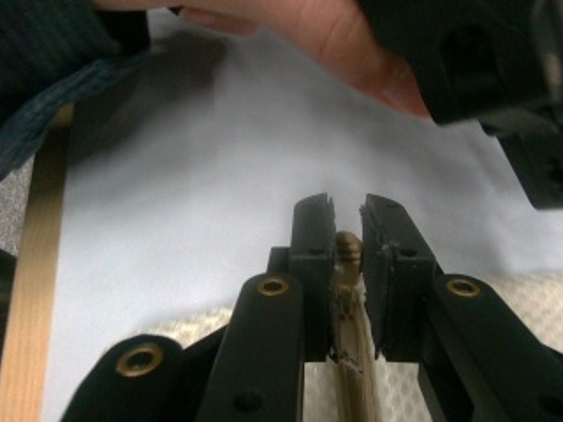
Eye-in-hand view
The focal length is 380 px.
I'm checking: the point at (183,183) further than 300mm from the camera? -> nope
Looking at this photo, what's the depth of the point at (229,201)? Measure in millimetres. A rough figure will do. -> ~142mm
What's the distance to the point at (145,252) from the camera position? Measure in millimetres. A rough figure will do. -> ~137mm
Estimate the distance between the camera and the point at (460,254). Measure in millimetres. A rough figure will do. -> ~130mm
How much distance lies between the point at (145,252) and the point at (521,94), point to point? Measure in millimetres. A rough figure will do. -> ~121mm
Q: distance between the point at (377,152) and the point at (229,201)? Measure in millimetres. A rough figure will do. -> ~60mm
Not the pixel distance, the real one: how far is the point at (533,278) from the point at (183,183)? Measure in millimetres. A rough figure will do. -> ~128mm
